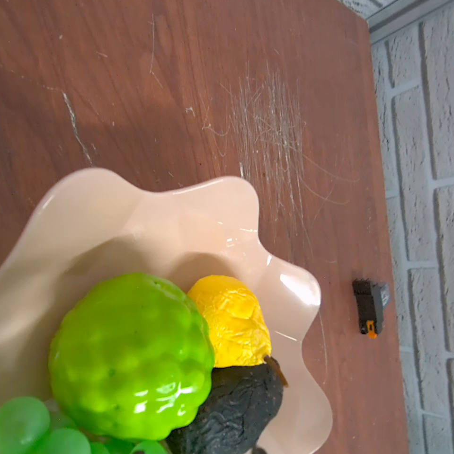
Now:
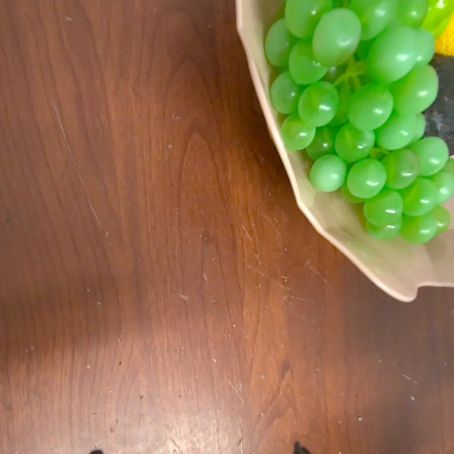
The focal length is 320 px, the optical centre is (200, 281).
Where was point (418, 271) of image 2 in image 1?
out of view
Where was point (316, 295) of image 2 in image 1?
out of view
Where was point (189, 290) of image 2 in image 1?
out of view
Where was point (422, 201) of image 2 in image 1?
out of view
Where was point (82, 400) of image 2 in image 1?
out of view
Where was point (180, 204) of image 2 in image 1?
out of view
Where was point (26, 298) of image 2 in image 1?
out of view
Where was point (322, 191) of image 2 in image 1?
out of view
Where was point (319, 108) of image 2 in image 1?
out of view
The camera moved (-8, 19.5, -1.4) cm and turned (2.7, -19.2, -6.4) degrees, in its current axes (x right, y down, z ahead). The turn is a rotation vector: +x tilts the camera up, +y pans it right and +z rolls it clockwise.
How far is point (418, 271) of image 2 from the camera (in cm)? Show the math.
Same point in image 1: out of view, so can't triangulate
Depth by eye ≈ 18.4 cm
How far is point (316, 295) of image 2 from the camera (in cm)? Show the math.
Same point in image 1: out of view, so can't triangulate
Depth by eye ≈ 21.7 cm
